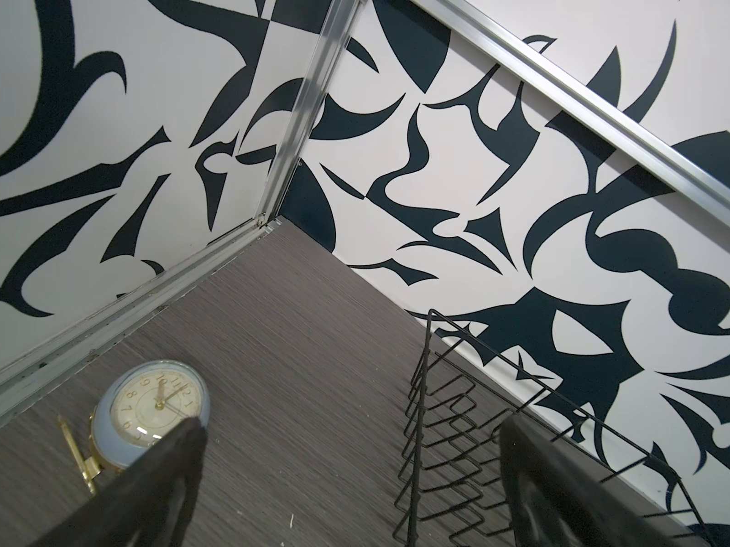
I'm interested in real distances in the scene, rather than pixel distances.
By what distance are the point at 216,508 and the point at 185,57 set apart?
387 mm

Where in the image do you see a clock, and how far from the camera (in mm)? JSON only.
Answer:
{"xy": [157, 407], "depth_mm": 254}

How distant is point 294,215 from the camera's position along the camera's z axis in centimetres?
63.1

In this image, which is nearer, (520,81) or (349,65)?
(520,81)

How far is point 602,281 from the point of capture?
1.715 feet

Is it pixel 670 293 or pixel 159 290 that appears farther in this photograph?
pixel 670 293

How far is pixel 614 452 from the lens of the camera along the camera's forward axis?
0.660 metres

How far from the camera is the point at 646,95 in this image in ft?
1.310

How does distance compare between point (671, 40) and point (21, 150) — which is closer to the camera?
point (21, 150)

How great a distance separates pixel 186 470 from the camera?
0.081m

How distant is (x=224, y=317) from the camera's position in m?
0.395

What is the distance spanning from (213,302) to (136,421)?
0.178 m

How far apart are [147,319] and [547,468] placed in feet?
1.326

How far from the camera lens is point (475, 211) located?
528mm

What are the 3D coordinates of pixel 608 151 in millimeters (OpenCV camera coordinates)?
(339, -161, 440)

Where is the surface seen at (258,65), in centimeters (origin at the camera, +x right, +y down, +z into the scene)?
(-13.2, -24.2, 36.4)

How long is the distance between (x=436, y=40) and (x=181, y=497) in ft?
1.745

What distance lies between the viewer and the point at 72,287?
31.2cm
